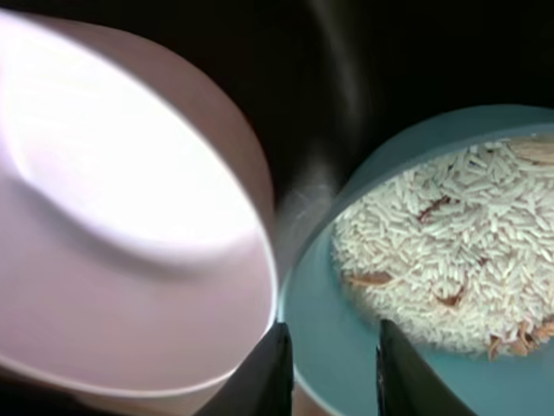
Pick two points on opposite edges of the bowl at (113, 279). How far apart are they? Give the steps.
True size ≈ 12.0 cm
Opposite edges: (112, 30), (112, 395)
Size in pixels = 395 − 30 = 365 px
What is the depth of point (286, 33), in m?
0.109
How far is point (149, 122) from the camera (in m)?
0.130
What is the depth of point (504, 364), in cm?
16.8
